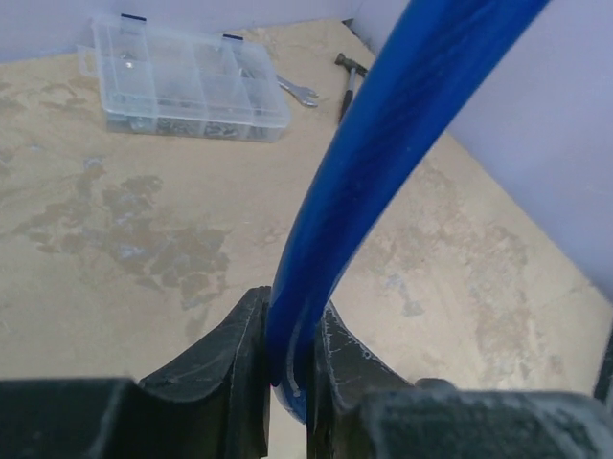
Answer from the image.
In this photo, of point (474, 267) and the hammer seen at (353, 71), the one closer to the camera is point (474, 267).
The vector from the hammer seen at (353, 71) to point (72, 112) has a length of 430 mm.
Between the wrench seen at (299, 92) and point (72, 112), the object deeper in the scene is the wrench seen at (299, 92).
As far as I can tell, point (544, 189) is 704 mm from the camera.
In camera coordinates, point (329, 252) has a depth of 76 mm.
